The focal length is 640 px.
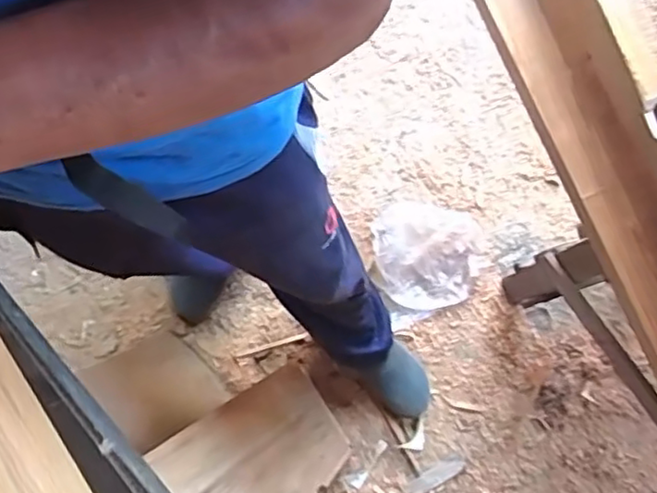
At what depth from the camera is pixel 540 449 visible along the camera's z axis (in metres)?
1.26

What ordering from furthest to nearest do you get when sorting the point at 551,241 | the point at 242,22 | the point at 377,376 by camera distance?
the point at 551,241 → the point at 377,376 → the point at 242,22

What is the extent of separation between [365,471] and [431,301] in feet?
1.17

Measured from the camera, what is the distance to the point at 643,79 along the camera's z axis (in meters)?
0.71

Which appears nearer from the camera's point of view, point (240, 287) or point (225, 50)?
point (225, 50)

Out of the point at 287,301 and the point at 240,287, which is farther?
the point at 240,287

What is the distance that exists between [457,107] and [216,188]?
0.96 m

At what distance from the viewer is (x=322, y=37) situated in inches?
11.56

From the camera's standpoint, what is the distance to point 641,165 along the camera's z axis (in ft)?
2.45

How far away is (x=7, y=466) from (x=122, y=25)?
223 mm

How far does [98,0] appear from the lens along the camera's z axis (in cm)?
24.9

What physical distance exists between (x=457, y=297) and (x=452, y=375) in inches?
6.23

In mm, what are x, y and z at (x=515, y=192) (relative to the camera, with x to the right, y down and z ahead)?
(395, -113, 1348)

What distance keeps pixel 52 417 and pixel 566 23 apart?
0.73 metres

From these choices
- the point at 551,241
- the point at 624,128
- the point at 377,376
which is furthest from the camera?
the point at 551,241

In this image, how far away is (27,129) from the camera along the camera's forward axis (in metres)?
0.24

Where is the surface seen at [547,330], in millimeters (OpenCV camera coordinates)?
(447, 172, 1301)

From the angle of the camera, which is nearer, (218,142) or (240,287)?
(218,142)

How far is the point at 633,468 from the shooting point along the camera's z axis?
4.117ft

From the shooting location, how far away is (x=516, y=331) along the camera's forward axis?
50.78 inches

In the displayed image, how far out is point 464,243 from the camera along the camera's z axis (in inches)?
50.99

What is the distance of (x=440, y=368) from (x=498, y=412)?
0.14 metres

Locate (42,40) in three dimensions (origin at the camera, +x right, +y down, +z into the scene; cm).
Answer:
(-10.9, -7.8, 24.2)
